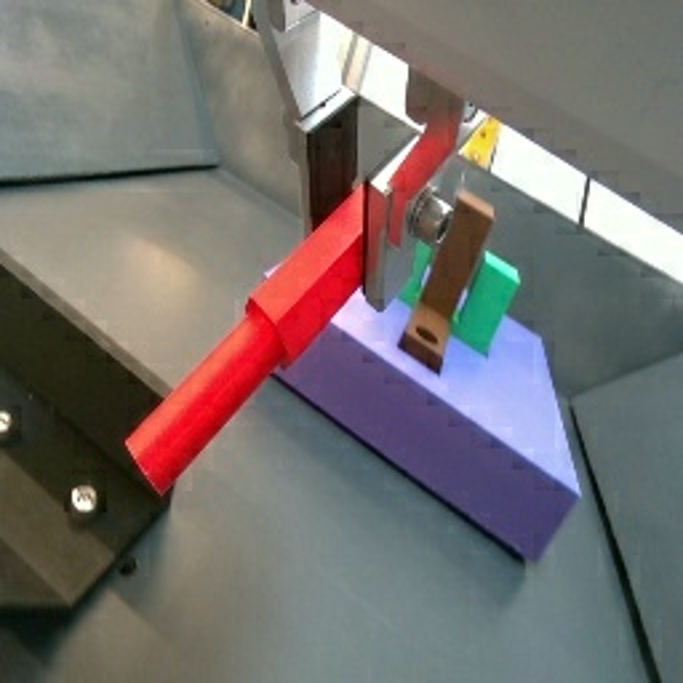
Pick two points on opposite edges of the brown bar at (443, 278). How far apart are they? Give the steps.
Physical size ≈ 2.9 cm
Edges: (430, 274), (465, 286)
Size in pixels = √((465 - 430)² + (286 - 274)²) = 37 px
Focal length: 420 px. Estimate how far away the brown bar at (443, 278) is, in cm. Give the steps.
Distance = focal length · physical size / size in pixels = 420 · 2.9 / 37 = 32.9 cm
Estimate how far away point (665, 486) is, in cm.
34.4
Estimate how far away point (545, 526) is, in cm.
26.4
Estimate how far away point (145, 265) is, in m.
0.347
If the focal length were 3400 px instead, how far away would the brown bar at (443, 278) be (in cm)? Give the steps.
Distance = focal length · physical size / size in pixels = 3400 · 2.9 / 37 = 266.5 cm
